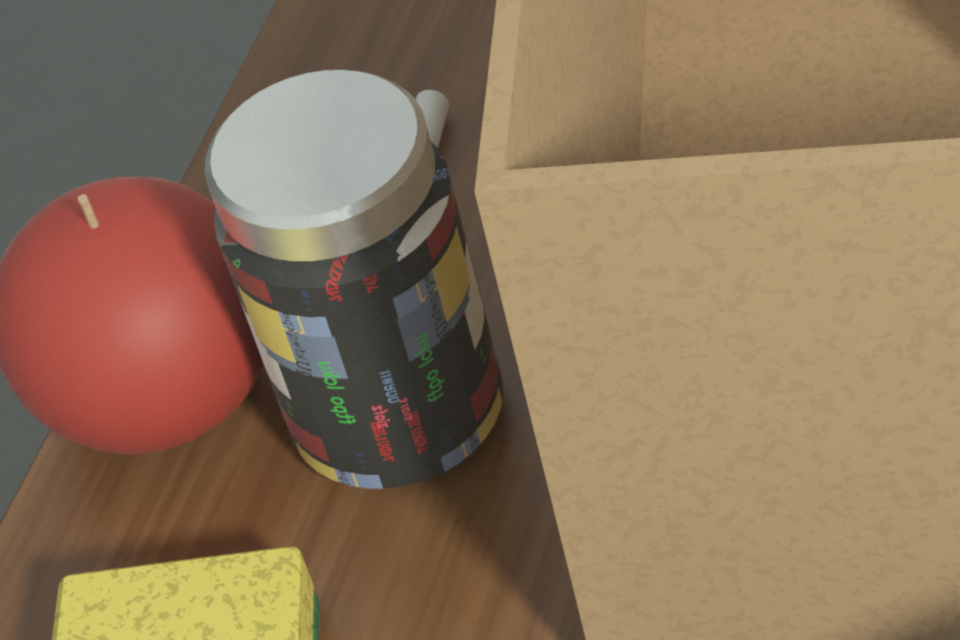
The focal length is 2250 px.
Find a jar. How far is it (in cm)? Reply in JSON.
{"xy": [355, 277], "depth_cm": 54.0}
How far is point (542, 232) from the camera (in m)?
0.437
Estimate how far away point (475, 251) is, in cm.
66.0
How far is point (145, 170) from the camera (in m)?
2.074
